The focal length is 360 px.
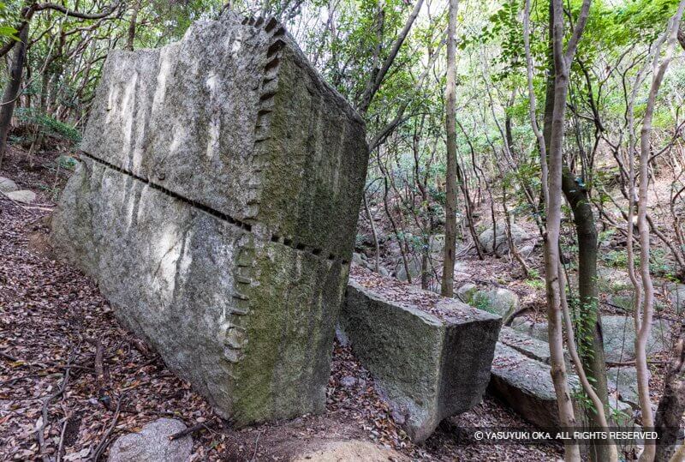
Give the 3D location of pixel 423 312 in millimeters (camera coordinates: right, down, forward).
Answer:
(939, 944, 4172)

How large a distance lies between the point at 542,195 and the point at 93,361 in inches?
286

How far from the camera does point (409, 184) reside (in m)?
10.8

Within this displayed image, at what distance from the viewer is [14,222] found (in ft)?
18.1

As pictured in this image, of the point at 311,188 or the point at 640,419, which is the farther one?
the point at 640,419

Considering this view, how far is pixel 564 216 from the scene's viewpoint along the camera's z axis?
20.2ft

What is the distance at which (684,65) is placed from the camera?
12.7m

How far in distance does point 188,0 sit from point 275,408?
33.4ft

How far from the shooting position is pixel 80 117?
11203 millimetres

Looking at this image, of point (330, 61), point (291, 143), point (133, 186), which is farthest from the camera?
point (330, 61)

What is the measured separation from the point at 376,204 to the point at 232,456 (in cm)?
1368

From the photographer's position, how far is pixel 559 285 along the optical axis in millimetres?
2180

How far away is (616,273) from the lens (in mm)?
8742

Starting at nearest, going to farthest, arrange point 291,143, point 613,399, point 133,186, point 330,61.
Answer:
point 291,143
point 133,186
point 613,399
point 330,61

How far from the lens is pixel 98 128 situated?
4.71m

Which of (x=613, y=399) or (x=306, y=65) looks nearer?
(x=306, y=65)

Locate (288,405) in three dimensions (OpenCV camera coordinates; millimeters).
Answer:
(-461, 1498, 3098)

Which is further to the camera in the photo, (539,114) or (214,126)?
(539,114)

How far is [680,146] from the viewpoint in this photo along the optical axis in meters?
10.1

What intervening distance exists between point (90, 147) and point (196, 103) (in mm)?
2572

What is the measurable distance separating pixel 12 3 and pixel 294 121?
6.34m

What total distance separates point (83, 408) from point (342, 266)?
2.32 metres

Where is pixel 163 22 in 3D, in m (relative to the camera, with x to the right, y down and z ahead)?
(-4.95, -5.74, 9.91)
